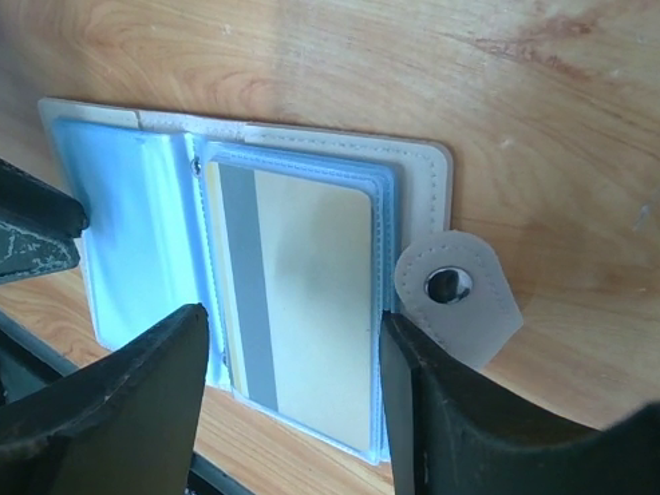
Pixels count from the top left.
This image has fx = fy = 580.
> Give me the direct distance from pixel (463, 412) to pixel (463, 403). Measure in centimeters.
0.5 centimeters
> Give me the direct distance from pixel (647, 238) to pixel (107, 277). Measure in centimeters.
18.7 centimeters
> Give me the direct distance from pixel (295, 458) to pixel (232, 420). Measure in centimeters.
3.1 centimeters
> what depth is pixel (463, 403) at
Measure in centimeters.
8.4 centimeters
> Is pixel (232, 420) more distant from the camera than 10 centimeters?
yes
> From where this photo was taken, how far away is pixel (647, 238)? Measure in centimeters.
11.7 centimeters
